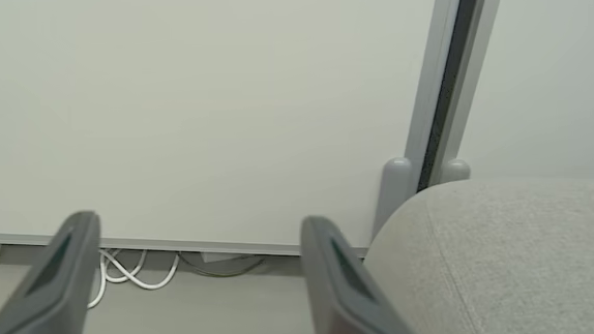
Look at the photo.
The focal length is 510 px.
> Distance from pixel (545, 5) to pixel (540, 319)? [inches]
approx. 19 inches
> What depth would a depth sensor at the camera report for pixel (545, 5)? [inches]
approx. 27 inches
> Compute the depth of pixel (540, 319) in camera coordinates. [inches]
approx. 13 inches
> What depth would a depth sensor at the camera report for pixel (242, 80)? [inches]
approx. 27 inches
